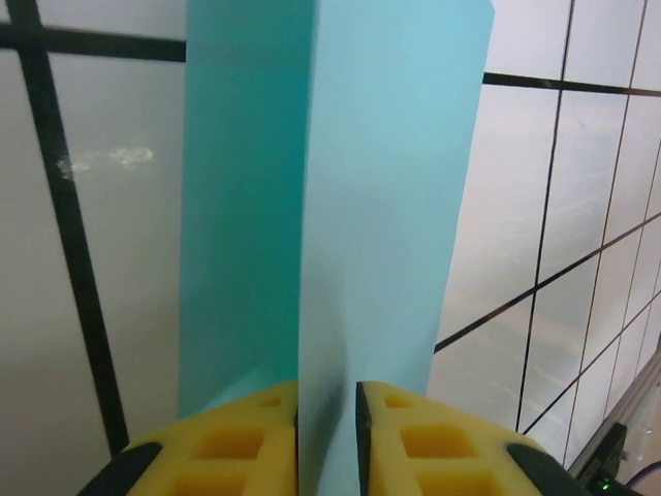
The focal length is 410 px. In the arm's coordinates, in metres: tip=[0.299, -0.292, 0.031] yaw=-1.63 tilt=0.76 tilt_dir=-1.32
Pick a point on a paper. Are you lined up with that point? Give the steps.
Paper: at (382, 207)
Where the gripper would land if lowered vertically: (334, 399)
Offset right in the picture ≈ 0.023 m
Offset up in the picture ≈ 0.041 m
Picture right, in the arm's axes = (cos(yaw), sin(yaw)) = (cos(-1.63), sin(-1.63)) = (-0.059, -0.998)
Picture up, in the arm's axes = (-sin(yaw), cos(yaw)) = (0.998, -0.059)
Move = offset right · picture right + offset up · picture up = 0.023 · (-0.059, -0.998) + 0.041 · (0.998, -0.059) = (0.040, -0.025) m
New position = tip + move = (0.299, -0.292) + (0.040, -0.025) = (0.339, -0.317) m
Distance to move = √(0.040² + (-0.025)²) = 0.047 m
Lined up (within 0.02 m)? 0.047 ≥ 0.02, so no
